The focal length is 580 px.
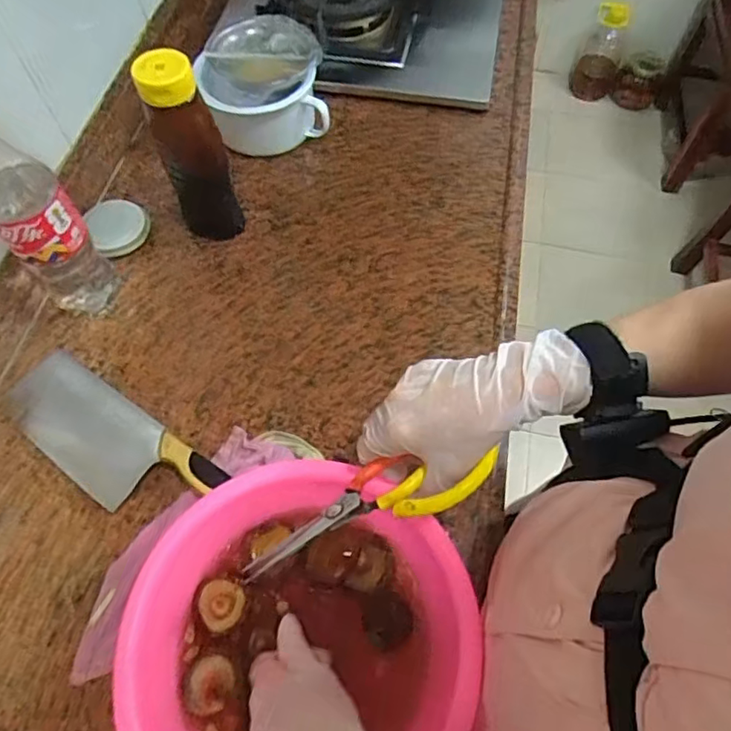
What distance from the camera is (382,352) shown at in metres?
0.628

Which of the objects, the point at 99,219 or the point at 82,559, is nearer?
the point at 82,559

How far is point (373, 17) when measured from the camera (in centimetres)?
79.5

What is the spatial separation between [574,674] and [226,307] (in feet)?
1.608

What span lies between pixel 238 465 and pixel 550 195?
156.0cm

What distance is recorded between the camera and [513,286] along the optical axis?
0.664m

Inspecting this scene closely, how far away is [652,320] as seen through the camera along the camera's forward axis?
1.243ft

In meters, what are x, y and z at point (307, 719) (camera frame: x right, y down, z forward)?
(-0.034, 0.213, 0.368)

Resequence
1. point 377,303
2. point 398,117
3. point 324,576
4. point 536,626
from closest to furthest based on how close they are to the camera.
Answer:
1. point 536,626
2. point 324,576
3. point 377,303
4. point 398,117

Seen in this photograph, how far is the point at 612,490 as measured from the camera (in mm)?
375

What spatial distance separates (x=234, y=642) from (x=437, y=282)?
41.5 cm

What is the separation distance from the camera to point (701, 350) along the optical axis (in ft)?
1.217

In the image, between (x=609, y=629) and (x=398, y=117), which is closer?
(x=609, y=629)

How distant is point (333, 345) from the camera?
0.635m

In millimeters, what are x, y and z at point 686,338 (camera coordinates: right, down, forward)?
(208, -18, 370)

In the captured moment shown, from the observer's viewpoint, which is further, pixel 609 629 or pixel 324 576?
pixel 324 576

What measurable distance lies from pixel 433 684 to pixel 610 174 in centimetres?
169.9

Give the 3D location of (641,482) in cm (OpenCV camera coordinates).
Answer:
(17.4, 7.3, 36.7)

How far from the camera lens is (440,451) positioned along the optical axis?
0.403m

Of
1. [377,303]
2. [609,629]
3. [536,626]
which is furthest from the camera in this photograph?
[377,303]

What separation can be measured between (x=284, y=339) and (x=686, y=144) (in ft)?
4.892

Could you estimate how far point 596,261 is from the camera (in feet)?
5.355

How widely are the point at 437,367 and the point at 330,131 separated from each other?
1.580ft
